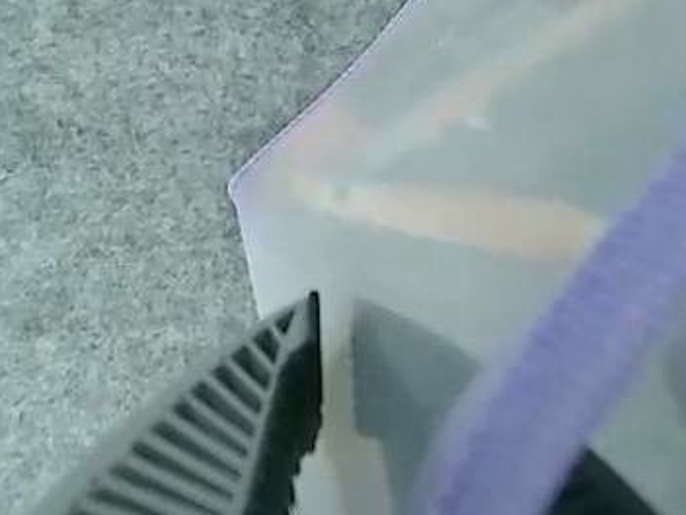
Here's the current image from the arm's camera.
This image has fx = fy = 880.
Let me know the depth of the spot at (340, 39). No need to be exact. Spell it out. Twenty-six centimetres
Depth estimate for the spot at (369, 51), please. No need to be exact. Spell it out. Twenty-six centimetres
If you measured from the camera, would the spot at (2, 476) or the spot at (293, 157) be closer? The spot at (293, 157)
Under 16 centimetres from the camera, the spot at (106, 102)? No
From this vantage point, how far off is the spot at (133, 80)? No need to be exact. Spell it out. Twenty-seven centimetres
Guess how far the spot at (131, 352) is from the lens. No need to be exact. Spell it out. Twenty-eight centimetres
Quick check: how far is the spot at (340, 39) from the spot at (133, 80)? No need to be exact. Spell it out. Six centimetres
